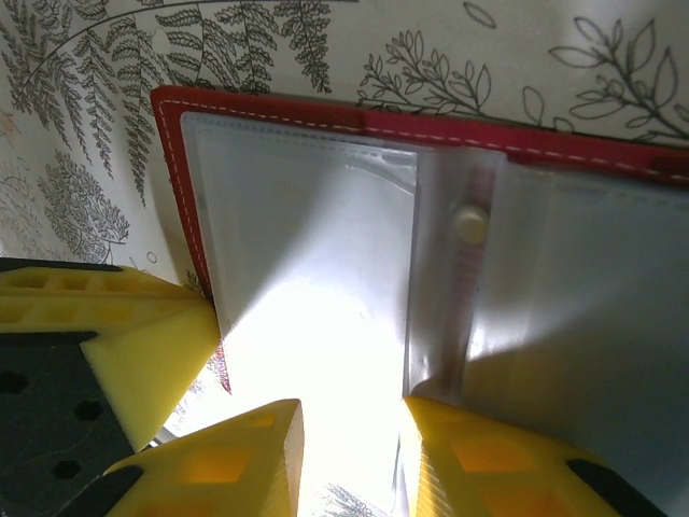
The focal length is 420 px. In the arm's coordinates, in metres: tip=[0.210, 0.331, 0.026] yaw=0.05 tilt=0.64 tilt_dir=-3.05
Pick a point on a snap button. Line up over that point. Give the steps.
Snap button: at (470, 223)
Going straight down, the gripper lands at: (381, 387)
Error right in the image ≈ 0.017 m
Error up in the image ≈ 0.046 m
Image right, in the arm's axes = (cos(yaw), sin(yaw)) = (cos(0.05), sin(0.05)) = (0.999, 0.050)
Image up, in the arm's axes = (-sin(yaw), cos(yaw)) = (-0.050, 0.999)
Move = error right * image right + error up * image up = 0.017 * (0.999, 0.050) + 0.046 * (-0.050, 0.999) = (0.015, 0.047) m
Goal = tip + move = (0.210, 0.331) + (0.015, 0.047) = (0.225, 0.378) m
Length of the move = sqrt(0.015^2 + 0.047^2) = 0.049 m
Lined up before moving (within 0.02 m)? 0.049 >= 0.02, so no
